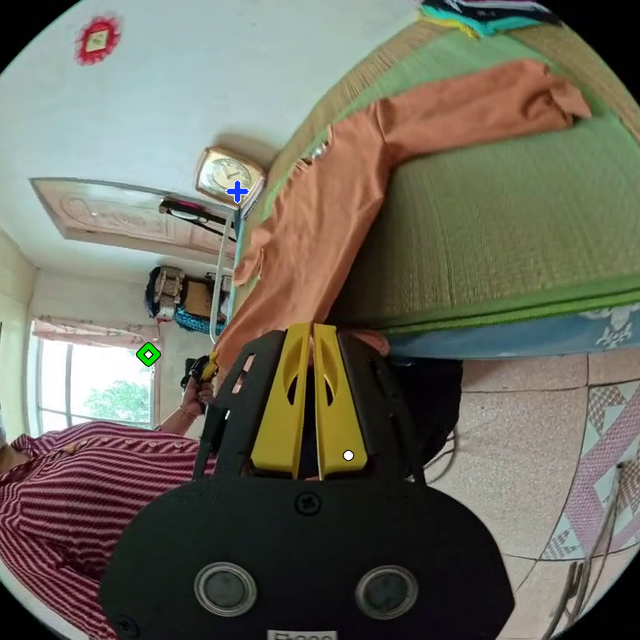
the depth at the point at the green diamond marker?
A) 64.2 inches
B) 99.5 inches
B
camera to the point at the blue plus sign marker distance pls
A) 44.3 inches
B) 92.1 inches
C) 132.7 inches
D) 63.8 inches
A
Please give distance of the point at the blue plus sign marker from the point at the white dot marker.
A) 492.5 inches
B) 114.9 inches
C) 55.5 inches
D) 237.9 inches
C
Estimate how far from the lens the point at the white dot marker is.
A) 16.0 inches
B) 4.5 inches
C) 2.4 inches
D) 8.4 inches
C
